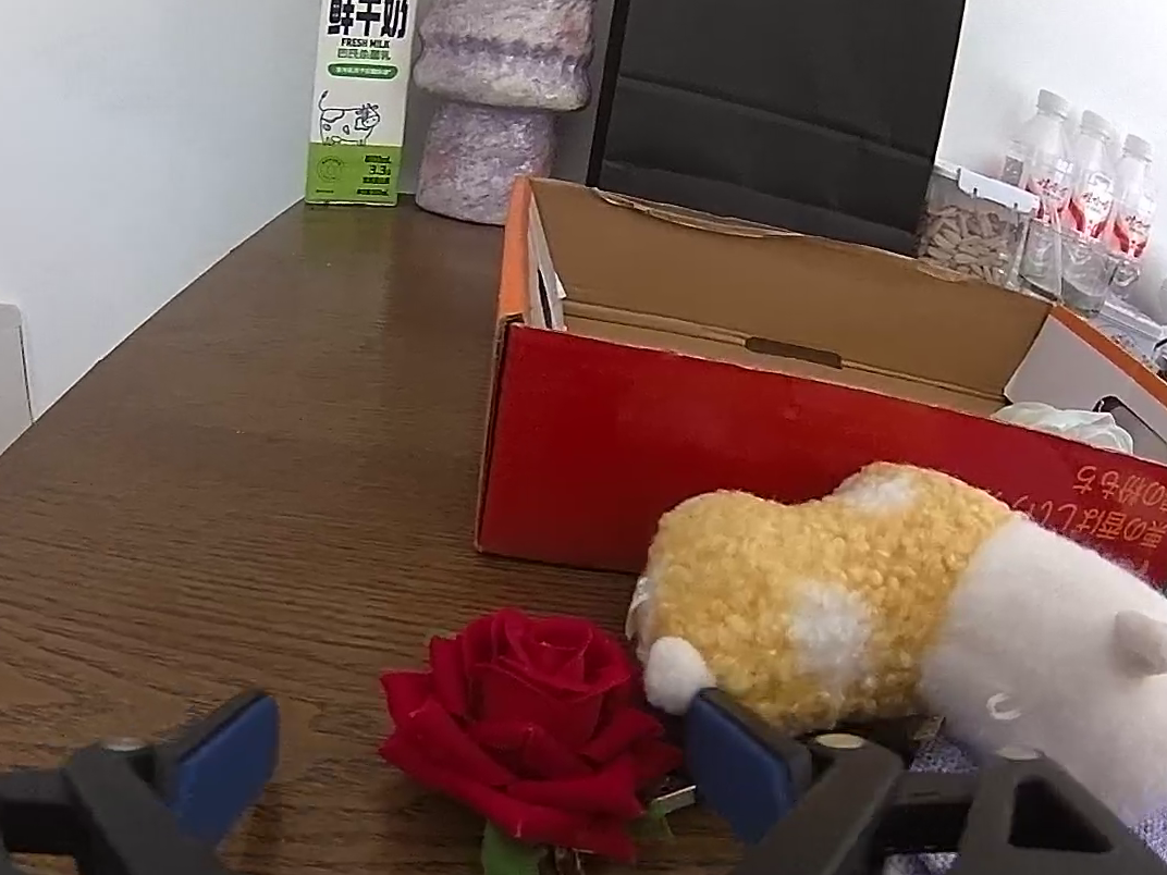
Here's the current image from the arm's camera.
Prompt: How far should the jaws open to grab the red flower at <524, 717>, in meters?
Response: 0.047 m

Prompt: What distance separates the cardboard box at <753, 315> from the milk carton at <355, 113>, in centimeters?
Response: 34.3 cm

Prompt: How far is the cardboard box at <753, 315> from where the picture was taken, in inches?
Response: 16.5 in

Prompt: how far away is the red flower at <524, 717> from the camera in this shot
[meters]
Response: 0.141 m

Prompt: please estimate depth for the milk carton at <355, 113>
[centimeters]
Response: 56.3 cm

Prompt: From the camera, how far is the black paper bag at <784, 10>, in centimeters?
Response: 48.5 cm

